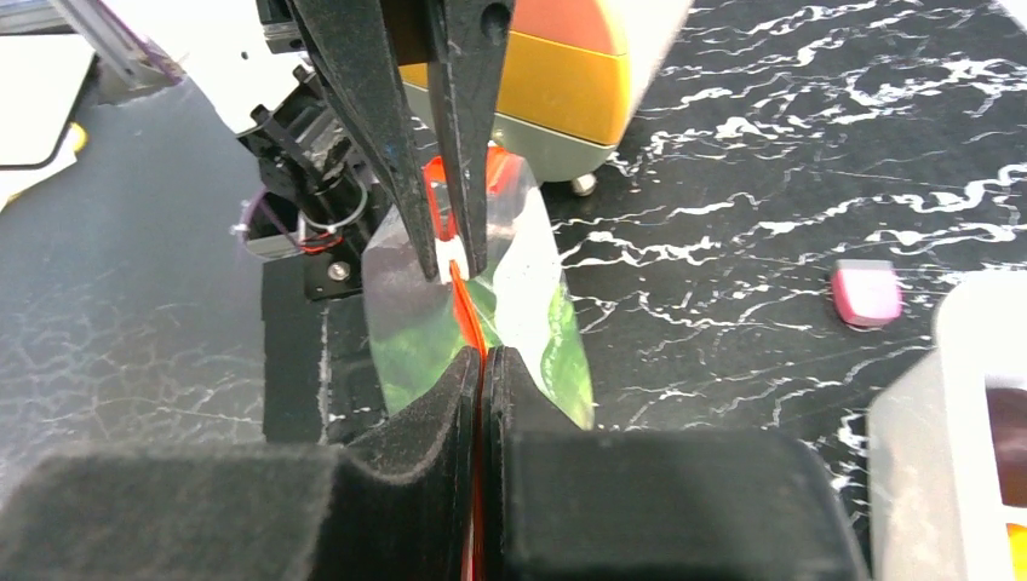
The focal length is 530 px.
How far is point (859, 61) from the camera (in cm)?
56.3
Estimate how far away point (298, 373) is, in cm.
44.9
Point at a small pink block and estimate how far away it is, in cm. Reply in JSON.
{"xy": [865, 281], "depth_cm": 42.0}
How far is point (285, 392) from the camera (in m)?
0.441
